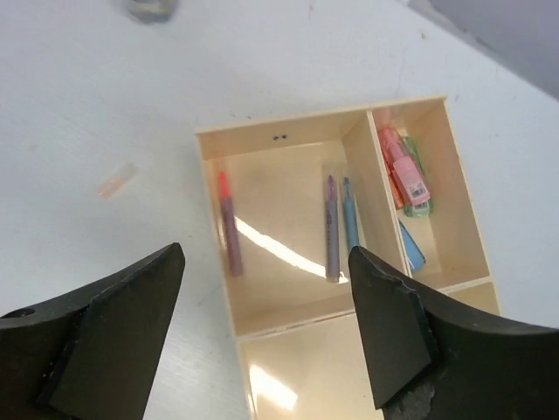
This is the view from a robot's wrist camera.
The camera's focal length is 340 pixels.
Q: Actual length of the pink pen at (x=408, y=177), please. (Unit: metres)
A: Looks like 0.082 m.
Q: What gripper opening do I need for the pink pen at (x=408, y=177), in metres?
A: Probably around 0.021 m.
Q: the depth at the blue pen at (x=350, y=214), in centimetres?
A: Estimated at 34.2 cm.
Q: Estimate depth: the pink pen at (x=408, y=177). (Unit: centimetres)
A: It's roughly 33.8 cm from the lens.
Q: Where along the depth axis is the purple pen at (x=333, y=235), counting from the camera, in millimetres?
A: 337 mm or so.
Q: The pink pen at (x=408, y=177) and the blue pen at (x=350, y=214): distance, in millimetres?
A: Around 68 mm, point to point.
